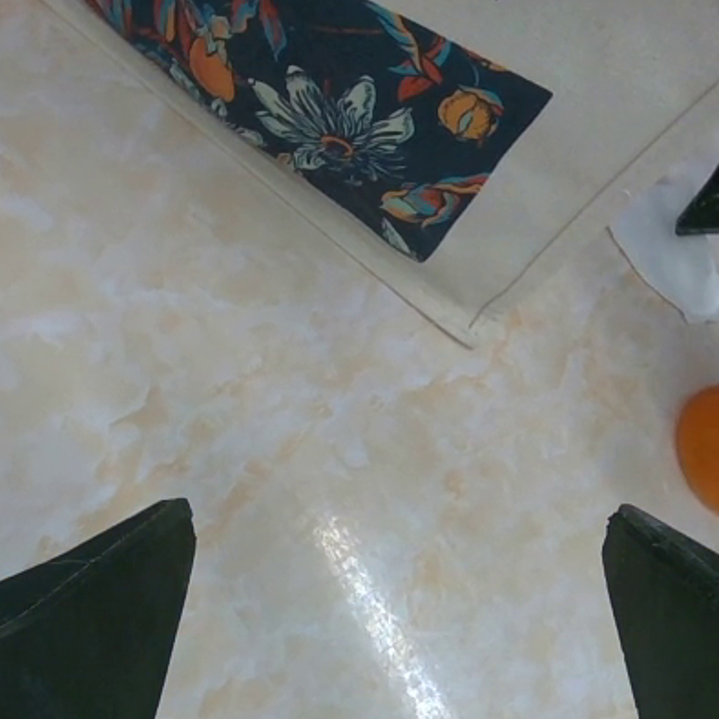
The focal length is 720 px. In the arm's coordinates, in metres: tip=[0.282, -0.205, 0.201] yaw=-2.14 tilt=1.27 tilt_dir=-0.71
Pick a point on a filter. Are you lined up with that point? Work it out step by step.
Filter: pixel (672, 258)
Going straight down, the gripper lands at: (233, 617)
Offset right in the image ≈ 0.278 m
Offset up in the image ≈ 0.249 m
Image right, in the arm's axes = (cos(yaw), sin(yaw)) = (cos(-2.14), sin(-2.14)) = (-0.539, -0.842)
Image up, in the arm's axes = (-sin(yaw), cos(yaw)) = (0.842, -0.539)
Move = offset right × image right + offset up × image up = 0.278 × (-0.539, -0.842) + 0.249 × (0.842, -0.539) = (0.060, -0.368) m
Goal = tip + move = (0.282, -0.205) + (0.060, -0.368) = (0.342, -0.573) m
Distance to move = √(0.060² + (-0.368)²) = 0.373 m
Lined up (within 0.02 m)? 0.373 ≥ 0.02, so no
